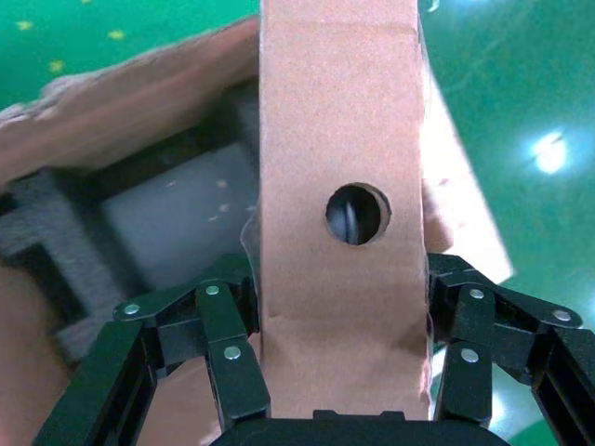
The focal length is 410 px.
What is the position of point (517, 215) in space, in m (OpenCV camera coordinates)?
(0.369, -0.013, 0.663)

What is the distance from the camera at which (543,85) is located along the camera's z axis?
65.7 centimetres

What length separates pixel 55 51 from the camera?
49.3 cm

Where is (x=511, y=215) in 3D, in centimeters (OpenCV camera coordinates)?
(35.9, -1.3, 66.1)

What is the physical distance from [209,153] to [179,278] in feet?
0.583

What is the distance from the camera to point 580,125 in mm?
675

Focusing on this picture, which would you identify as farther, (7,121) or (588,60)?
(588,60)

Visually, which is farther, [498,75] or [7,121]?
[498,75]

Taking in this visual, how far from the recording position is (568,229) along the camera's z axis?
68.3 cm

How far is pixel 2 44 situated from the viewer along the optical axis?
0.482 metres

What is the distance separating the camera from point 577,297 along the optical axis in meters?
0.697

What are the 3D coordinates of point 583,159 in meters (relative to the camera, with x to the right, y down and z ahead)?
(0.498, -0.111, 0.680)

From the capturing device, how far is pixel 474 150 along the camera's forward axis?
0.641 m

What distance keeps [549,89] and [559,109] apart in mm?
37

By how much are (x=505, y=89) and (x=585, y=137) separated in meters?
0.178

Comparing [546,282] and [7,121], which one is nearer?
[7,121]

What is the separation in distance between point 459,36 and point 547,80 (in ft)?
0.575

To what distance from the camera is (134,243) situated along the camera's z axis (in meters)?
0.557

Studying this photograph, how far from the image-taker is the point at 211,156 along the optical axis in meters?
0.567

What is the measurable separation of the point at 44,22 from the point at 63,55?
42 millimetres

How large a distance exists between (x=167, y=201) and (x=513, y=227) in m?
0.550
